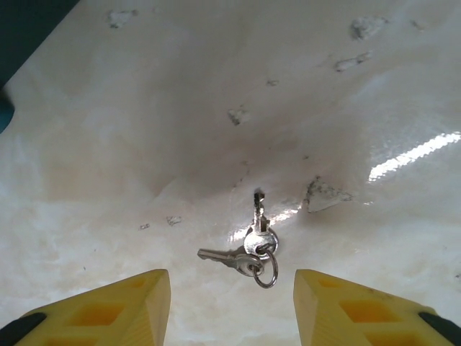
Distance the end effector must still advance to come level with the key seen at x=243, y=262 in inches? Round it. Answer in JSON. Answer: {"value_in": 1}
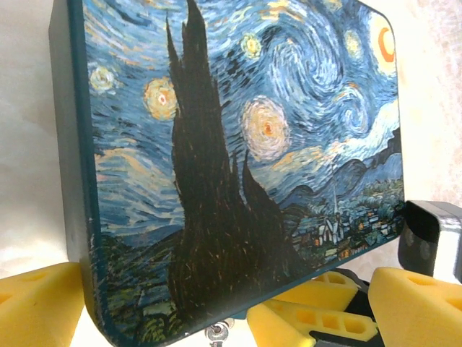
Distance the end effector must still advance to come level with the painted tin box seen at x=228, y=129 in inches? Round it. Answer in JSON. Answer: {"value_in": 1}
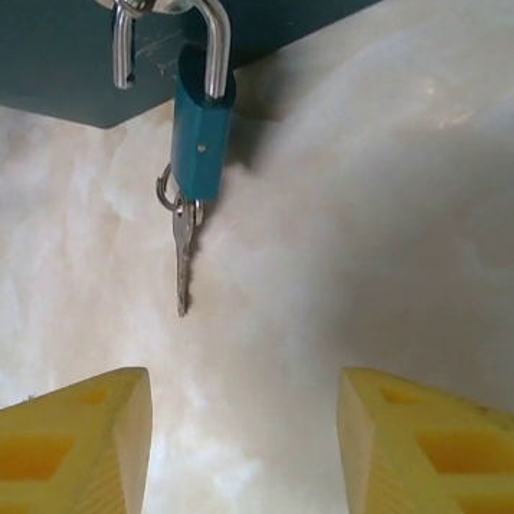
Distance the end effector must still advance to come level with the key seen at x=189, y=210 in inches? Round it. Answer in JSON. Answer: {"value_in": 2}
